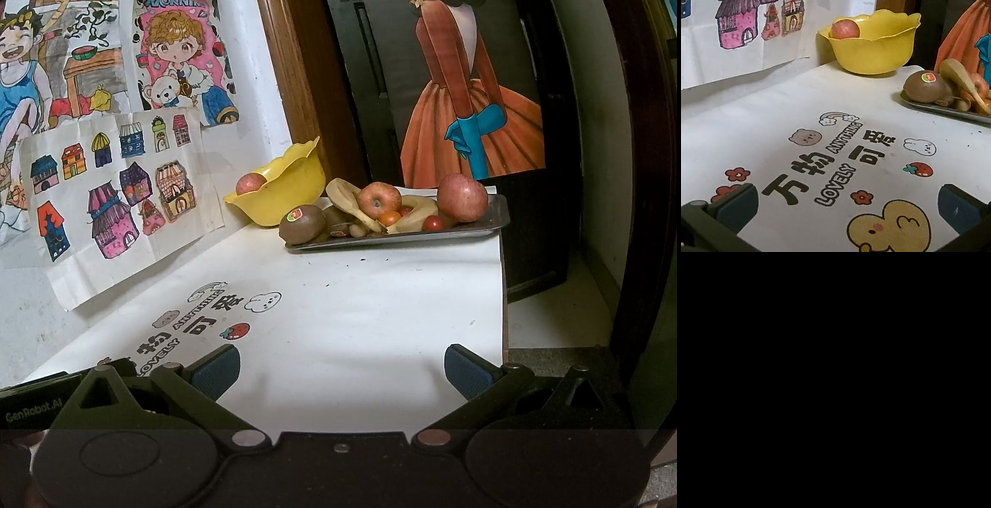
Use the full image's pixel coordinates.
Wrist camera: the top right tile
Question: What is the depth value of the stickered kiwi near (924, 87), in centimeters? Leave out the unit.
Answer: 40.1

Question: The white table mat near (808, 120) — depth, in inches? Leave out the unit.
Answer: 13.8

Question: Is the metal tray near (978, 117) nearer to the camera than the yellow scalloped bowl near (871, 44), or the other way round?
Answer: metal tray

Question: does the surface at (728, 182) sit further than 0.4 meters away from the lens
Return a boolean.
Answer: false

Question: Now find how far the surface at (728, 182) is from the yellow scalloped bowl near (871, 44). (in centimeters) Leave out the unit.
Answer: 37.8

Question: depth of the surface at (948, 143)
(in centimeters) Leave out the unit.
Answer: 33.3

